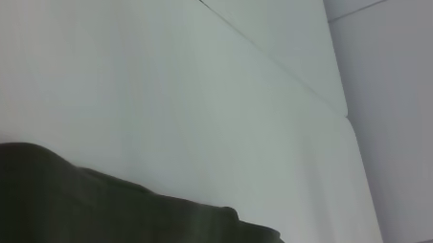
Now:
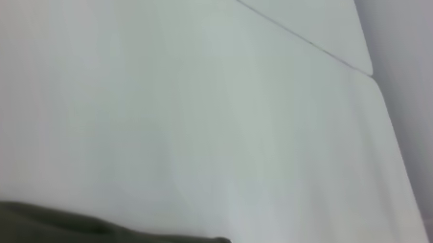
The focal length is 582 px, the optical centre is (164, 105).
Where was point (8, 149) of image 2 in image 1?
[79, 125]
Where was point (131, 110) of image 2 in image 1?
[163, 110]
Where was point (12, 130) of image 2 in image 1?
[82, 111]
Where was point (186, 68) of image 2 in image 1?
[202, 83]
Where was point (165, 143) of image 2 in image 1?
[186, 141]
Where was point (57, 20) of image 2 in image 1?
[112, 30]
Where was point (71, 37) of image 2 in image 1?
[121, 45]
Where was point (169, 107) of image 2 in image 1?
[189, 113]
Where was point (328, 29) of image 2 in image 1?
[311, 69]
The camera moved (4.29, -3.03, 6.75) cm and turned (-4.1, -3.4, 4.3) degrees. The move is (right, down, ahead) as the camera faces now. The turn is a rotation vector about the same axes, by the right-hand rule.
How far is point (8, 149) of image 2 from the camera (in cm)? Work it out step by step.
In image 1: (79, 125)
Lens distortion: small
With the camera's turn undone = (79, 125) rotated by (4.1, 3.4, -4.3) degrees = (114, 88)
Parallax in x = 114 - 8 = 106 px
Pixels from centre = 114 - 164 = -50 px
Depth = (focal length × move right - pixels from centre × move ahead) / parallax = (582 × 4.29 - (-50) × 6.75) / 106 = (2496.78 - (-337.5)) / 106 = 2834.28 / 106 = 26.7 cm
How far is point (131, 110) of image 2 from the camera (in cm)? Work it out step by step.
In image 1: (163, 110)
Lens distortion: small
With the camera's turn undone = (163, 110) rotated by (4.1, 3.4, -4.3) degrees = (196, 67)
Parallax in x = 196 - 131 = 65 px
Pixels from centre = 196 - 164 = 32 px
Depth = (focal length × move right - pixels from centre × move ahead) / parallax = (582 × 4.29 - 32 × 6.75) / 65 = (2496.78 - 216) / 65 = 2280.78 / 65 = 35.1 cm
